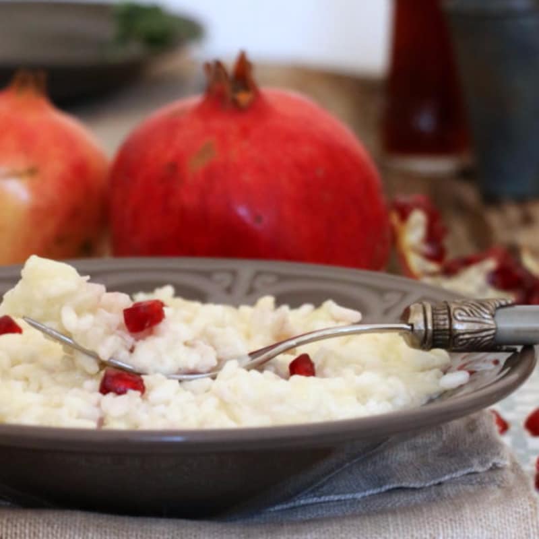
Measured from the camera, is the pomegranate piece at (418, 235) farther than the red pomegranate seed on rice at (120, 382)? (yes/no) Yes
Measured from the camera, is pixel (521, 161) farther than the pomegranate crown at (233, 83)? (yes/no) Yes
Measured from the camera, is the spoon at (415, 331) farther than the whole pomegranate at (247, 181)? (yes/no) No
Measured from the camera, is pixel (186, 386) farther than pixel (503, 261)? (yes/no) No
How far does the red pomegranate seed on rice at (120, 382) sit from the whole pomegranate at (247, 181), in centimeters? Answer in a sentence. The estimated distance from the red pomegranate seed on rice at (120, 382) to the whole pomegranate at (247, 181) is 14.3 centimeters.
What's the z-distance of pixel (175, 331) from the camera, in centimeters? Answer in a sentence. Pixel (175, 331) appears at a camera distance of 43.2 centimeters.
